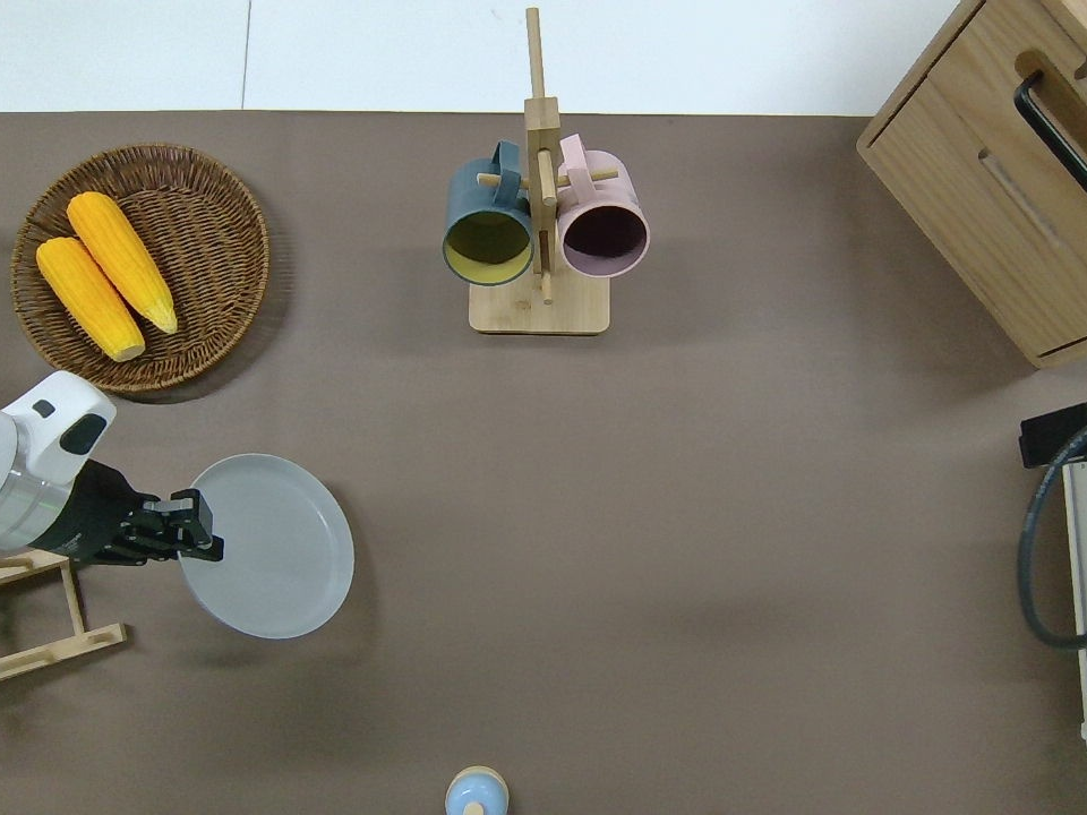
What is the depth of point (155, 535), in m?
0.647
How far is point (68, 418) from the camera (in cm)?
54.9
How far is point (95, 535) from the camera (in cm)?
58.9
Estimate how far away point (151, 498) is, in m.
0.631
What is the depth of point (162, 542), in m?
0.653
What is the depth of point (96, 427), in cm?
56.3
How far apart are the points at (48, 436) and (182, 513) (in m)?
0.122
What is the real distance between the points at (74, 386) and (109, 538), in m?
0.119
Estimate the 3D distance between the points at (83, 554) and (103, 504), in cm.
4.5
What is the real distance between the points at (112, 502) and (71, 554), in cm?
4.9
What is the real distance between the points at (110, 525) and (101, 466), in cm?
4.6
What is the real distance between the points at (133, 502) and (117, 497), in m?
0.014
